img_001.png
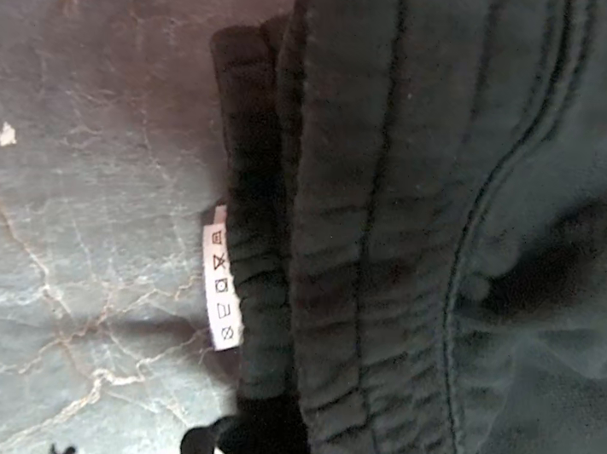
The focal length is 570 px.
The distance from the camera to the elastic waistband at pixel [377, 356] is 13.1 centimetres.
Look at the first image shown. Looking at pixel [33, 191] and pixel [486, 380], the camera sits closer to pixel [486, 380].
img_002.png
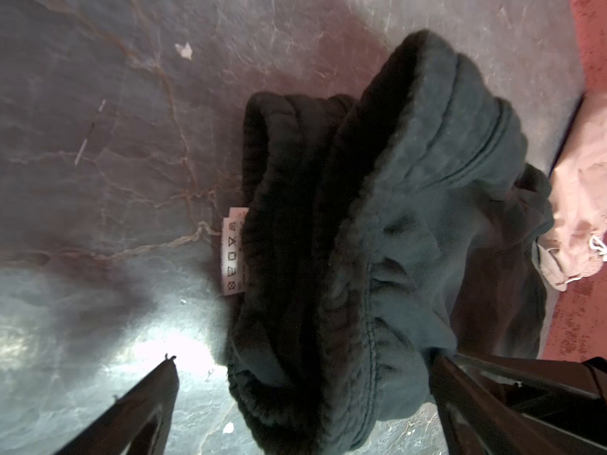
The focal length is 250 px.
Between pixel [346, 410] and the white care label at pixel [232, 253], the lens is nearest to pixel [346, 410].
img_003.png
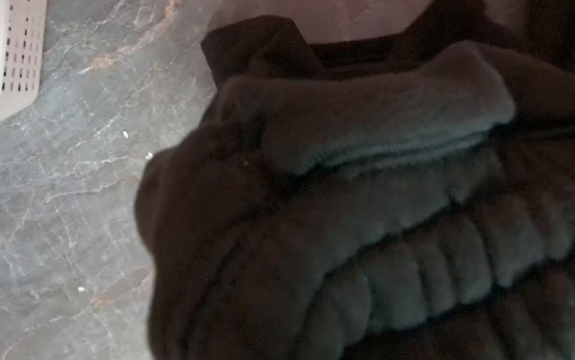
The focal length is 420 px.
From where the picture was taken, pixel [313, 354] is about 7.9 centimetres away.
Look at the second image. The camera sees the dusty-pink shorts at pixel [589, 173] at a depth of 47.9 centimetres.
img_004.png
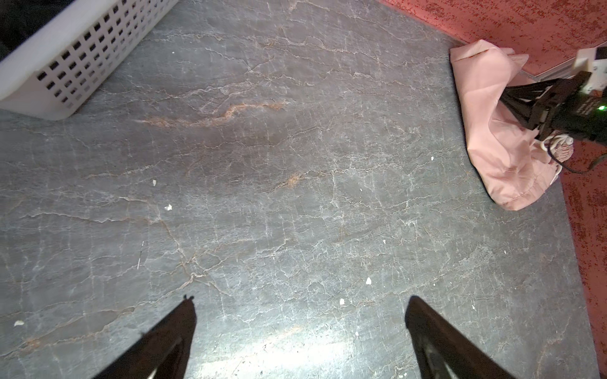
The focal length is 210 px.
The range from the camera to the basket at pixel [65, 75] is 16.6 centimetres.
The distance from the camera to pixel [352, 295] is 28.8 centimetres.
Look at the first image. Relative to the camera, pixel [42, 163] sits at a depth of 17.6 centimetres.
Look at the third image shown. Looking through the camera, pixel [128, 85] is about 38.6 centimetres away.
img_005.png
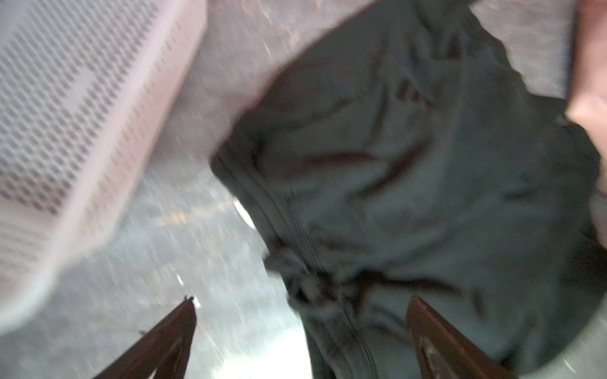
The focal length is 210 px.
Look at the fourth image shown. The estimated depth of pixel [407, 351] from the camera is 30.3 centimetres.
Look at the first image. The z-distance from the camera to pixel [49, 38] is 17.1 centimetres.
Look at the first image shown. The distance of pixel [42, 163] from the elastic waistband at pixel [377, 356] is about 11.1 centimetres.
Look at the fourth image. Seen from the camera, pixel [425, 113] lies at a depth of 40.5 centimetres.
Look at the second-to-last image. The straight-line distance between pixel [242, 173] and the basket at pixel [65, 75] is 16.2 centimetres.
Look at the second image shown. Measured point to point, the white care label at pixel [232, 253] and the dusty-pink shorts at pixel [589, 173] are 67.9 centimetres apart.
